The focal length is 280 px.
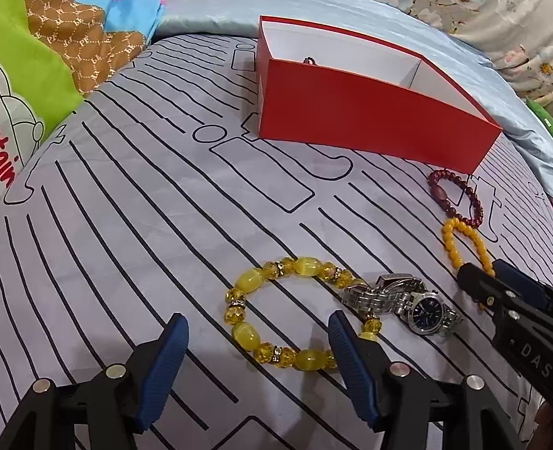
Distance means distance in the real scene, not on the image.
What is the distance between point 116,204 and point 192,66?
0.215m

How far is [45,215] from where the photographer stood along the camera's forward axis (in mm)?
132

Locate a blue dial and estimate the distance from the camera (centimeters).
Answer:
[426, 313], 13.1 centimeters

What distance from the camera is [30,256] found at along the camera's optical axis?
0.376 ft

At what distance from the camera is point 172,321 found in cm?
9.8

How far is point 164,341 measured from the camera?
0.085 m

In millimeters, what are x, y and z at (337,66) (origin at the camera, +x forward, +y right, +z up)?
(312, 83, 207)

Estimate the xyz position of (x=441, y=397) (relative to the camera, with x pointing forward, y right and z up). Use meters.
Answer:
(0.062, 0.053, -0.051)

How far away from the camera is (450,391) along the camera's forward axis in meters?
0.063

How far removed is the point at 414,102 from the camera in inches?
6.82

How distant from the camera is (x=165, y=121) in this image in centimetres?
20.0

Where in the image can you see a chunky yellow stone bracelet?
[292,315]

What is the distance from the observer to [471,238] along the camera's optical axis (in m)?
0.185

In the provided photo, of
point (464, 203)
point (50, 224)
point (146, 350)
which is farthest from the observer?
point (464, 203)

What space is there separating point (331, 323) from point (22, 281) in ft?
0.556

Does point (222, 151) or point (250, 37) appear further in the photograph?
point (250, 37)

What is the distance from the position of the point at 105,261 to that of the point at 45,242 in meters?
0.048

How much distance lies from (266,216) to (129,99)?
0.604 feet

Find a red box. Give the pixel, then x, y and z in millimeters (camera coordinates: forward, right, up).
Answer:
[363, 124], at (193, 67, 76)

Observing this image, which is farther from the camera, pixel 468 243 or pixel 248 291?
pixel 468 243
